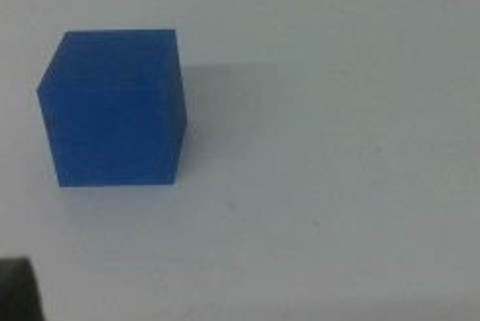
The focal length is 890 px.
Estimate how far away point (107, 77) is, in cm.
36.9
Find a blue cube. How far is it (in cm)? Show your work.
Position in the image: (111, 85)
Edges: (110, 32), (114, 184)
Apparent size = √((114 − 110)² + (184 − 32)²) = 152 px
Physical size ≈ 6.7 cm
Distance from the camera = focal length × physical size ÷ apparent size = 890 × 6.7 ÷ 152 = 39.2 cm
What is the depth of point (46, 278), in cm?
34.6
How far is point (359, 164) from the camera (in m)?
0.40
